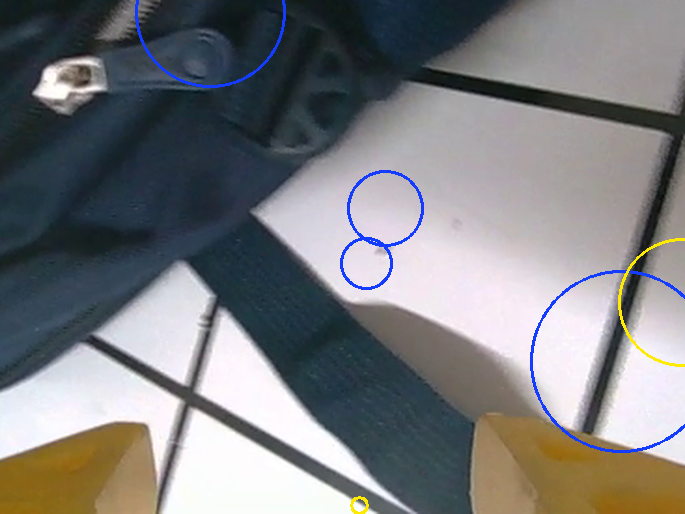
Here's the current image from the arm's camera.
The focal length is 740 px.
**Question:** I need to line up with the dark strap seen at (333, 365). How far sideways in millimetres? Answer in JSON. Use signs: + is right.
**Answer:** {"right_mm": 7}

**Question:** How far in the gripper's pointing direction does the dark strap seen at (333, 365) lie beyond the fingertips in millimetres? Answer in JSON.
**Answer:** {"estimate_mm": 73}

